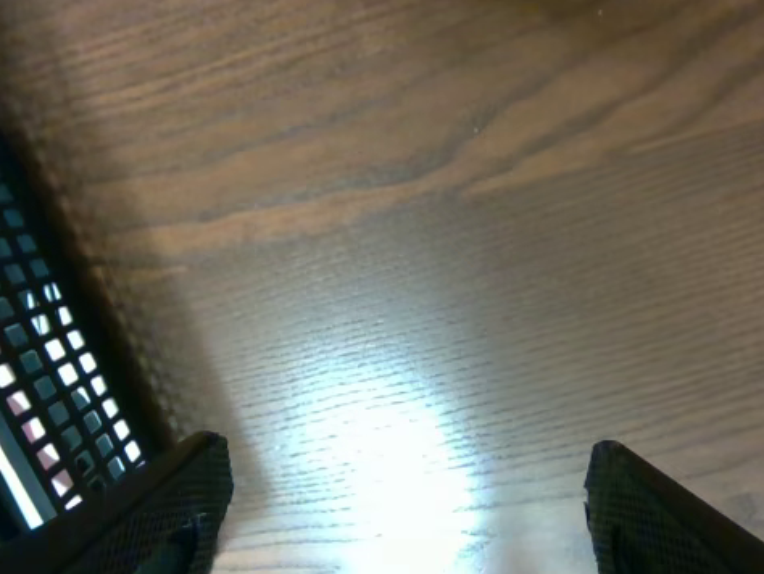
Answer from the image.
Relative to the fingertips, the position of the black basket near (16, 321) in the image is higher.
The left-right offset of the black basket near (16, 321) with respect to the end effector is 6 inches to the left.
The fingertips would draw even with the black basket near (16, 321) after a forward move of 5 inches.
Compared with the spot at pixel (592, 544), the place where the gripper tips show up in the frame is higher.
